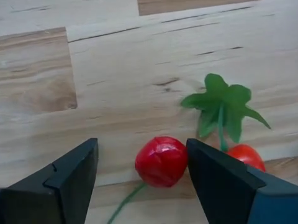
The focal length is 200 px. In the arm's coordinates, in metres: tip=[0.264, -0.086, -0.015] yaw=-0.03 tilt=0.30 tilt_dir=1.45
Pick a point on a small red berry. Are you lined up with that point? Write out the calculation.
Small red berry: at (161, 162)
Spot straight below the gripper: (146, 148)
Error right in the picture ≈ 0.005 m
Error up in the picture ≈ -0.002 m
Picture right, in the arm's axes = (cos(yaw), sin(yaw)) = (cos(-0.03), sin(-0.03)) = (1.000, -0.030)
Picture up, in the arm's axes = (-sin(yaw), cos(yaw)) = (0.030, 1.000)
Move = error right × picture right + error up × picture up = 0.005 × (1.000, -0.030) + (-0.002) × (0.030, 1.000) = (0.005, -0.002) m
New position = tip + move = (0.264, -0.086) + (0.005, -0.002) = (0.269, -0.088) m
Distance to move = √(0.005² + (-0.002)²) = 0.005 m
Lined up (within 0.02 m)? 0.005 < 0.02, so yes
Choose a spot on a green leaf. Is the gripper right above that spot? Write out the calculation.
Green leaf: at (224, 106)
Spot straight below the gripper: (146, 148)
Error right in the picture ≈ 0.042 m
Error up in the picture ≈ 0.023 m
Picture right, in the arm's axes = (cos(yaw), sin(yaw)) = (cos(-0.03), sin(-0.03)) = (1.000, -0.030)
Picture up, in the arm's axes = (-sin(yaw), cos(yaw)) = (0.030, 1.000)
Move = error right × picture right + error up × picture up = 0.042 × (1.000, -0.030) + 0.023 × (0.030, 1.000) = (0.043, 0.022) m
New position = tip + move = (0.264, -0.086) + (0.043, 0.022) = (0.307, -0.064) m
Distance to move = √(0.043² + 0.022²) = 0.048 m
Lined up (within 0.02 m)? 0.048 ≥ 0.02, so no
